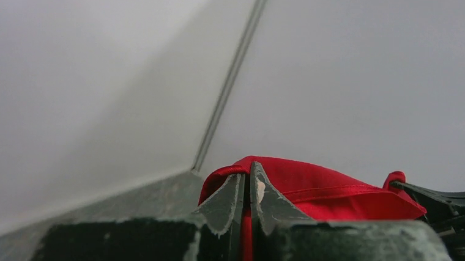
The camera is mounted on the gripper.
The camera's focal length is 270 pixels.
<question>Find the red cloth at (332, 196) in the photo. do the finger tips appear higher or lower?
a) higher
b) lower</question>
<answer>a</answer>
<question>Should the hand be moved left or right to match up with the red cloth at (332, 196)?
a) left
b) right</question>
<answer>b</answer>
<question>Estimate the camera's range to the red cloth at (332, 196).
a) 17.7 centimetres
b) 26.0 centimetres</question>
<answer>a</answer>
